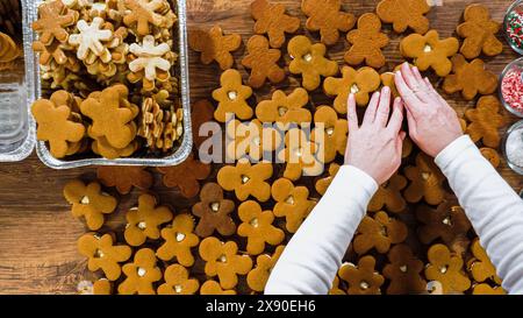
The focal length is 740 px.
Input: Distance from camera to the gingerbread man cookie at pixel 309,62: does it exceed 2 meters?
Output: Nope.
